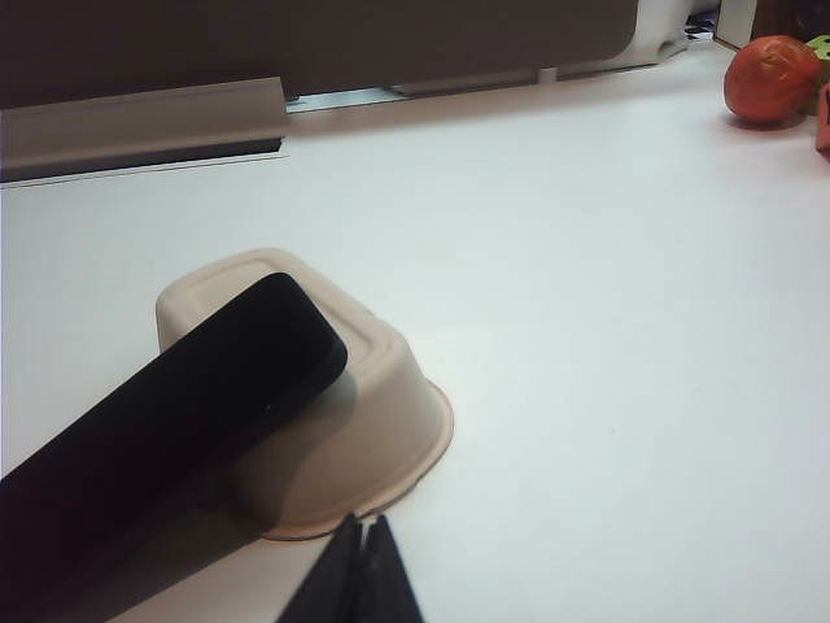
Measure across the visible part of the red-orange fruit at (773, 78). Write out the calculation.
True size ≈ 7.9 cm
Opposite edges: (773, 35), (773, 126)
Apparent size = 126 - 35 = 91 px
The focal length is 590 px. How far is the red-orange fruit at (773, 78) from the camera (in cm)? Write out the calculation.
Distance = focal length · true size / apparent size = 590 · 7.9 / 91 = 51.2 cm
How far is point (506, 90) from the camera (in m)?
0.723
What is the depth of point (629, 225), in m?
0.427
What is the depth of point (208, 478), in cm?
21.1
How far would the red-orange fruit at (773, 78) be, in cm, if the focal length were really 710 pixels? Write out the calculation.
Distance = focal length · true size / apparent size = 710 · 7.9 / 91 = 61.6 cm
